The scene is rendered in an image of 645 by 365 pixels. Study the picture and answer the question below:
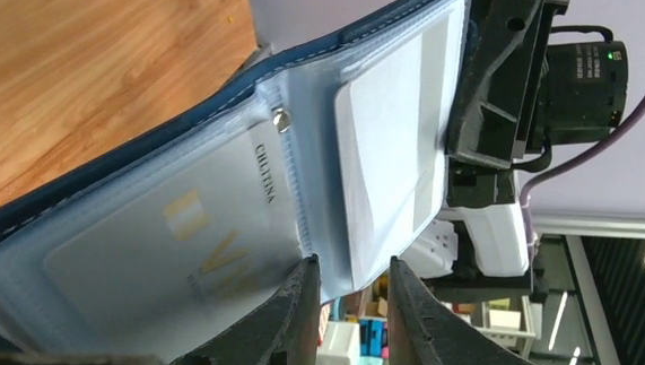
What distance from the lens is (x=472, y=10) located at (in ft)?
0.771

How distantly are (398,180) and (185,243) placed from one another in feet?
0.235

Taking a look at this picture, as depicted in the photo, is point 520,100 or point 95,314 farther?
point 520,100

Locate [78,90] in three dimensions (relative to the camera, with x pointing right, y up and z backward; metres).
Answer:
(-0.174, 0.065, -0.366)

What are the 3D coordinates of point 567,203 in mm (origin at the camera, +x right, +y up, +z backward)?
(406, -35, -777)

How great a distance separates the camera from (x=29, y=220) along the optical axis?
0.295ft

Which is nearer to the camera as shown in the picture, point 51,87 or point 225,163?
point 225,163

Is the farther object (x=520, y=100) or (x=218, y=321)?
(x=520, y=100)

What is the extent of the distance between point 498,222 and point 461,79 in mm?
300

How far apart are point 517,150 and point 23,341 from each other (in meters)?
0.218

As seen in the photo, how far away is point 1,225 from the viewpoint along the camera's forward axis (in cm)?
8.7

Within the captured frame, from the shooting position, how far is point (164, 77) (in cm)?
47.2

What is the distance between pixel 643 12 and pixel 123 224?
28.11 inches

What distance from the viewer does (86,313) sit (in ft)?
0.331

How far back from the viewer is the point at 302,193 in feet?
0.434

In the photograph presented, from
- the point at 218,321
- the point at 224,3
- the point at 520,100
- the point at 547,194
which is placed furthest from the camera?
the point at 547,194

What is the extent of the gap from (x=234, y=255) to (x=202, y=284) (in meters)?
0.010

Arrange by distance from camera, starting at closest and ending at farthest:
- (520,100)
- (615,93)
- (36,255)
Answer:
(36,255) < (520,100) < (615,93)

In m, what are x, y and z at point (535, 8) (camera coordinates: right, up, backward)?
(0.096, 0.078, -0.217)

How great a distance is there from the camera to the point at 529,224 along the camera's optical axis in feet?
1.667

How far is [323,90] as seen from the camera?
11.4cm

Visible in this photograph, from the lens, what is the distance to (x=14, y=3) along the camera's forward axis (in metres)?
0.312

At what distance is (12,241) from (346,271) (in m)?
0.092
